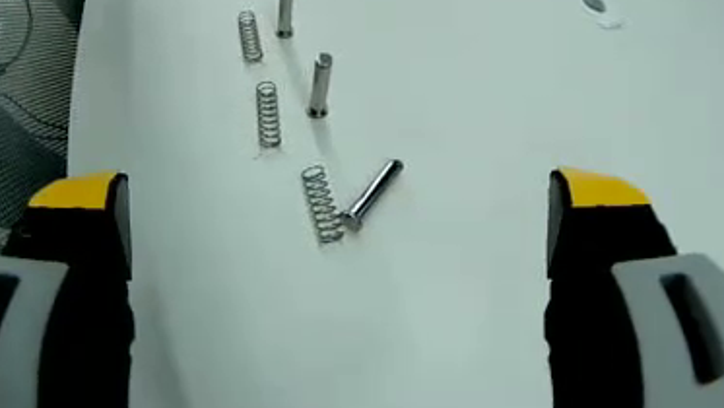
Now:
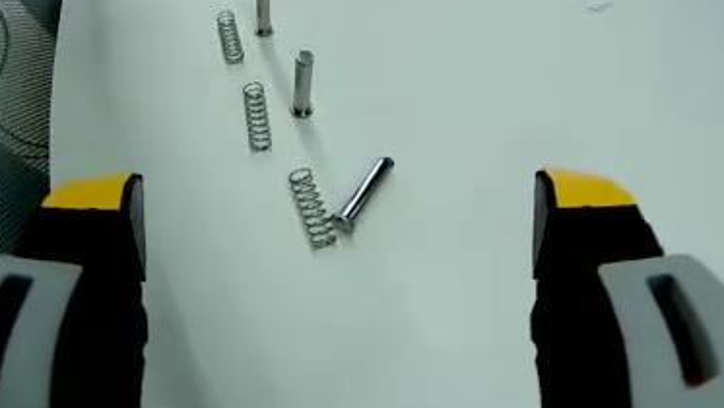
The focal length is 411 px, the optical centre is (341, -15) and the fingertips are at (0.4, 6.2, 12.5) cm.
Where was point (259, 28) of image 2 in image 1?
[279, 29]
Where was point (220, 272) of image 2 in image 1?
[228, 263]
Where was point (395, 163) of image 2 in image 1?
[404, 166]
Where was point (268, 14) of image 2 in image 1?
[290, 16]
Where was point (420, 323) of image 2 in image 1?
[420, 321]
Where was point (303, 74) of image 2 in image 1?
[322, 76]
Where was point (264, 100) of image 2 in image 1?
[277, 98]
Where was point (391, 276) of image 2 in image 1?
[395, 276]
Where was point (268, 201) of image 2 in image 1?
[279, 196]
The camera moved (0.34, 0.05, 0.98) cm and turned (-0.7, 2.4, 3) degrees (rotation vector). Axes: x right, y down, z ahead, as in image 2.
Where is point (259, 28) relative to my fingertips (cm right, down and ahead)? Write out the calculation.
Same point in image 1: (279, 29)
Lens distortion: small
Without the rotation = (279, 29) rotated by (0.7, -2.4, -3) degrees = (264, 28)
Disparity in x = 264 - 259 = 5 px, too small to triangulate
Depth by eye ~ 34.7 cm
Right of the camera ~ -7.1 cm
Down from the camera ~ 3.7 cm
Offset = (right, down, depth) - fingertips = (-7.1, 3.7, 34.7) - (0.4, 6.2, 12.5) = (-7.5, -2.5, 22.2) cm
Would closing now pinch that exact spot? no
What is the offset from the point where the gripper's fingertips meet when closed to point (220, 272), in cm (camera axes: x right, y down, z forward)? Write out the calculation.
Same point in image 1: (228, 263)
Lens distortion: too large to triangulate
Depth by eye ~ 18.4 cm
Right of the camera ~ -6.9 cm
Down from the camera ~ 16.3 cm
Offset = (right, down, depth) - fingertips = (-6.9, 16.3, 18.4) - (0.4, 6.2, 12.5) = (-7.3, 10.1, 5.9) cm
Would closing now pinch that exact spot? no
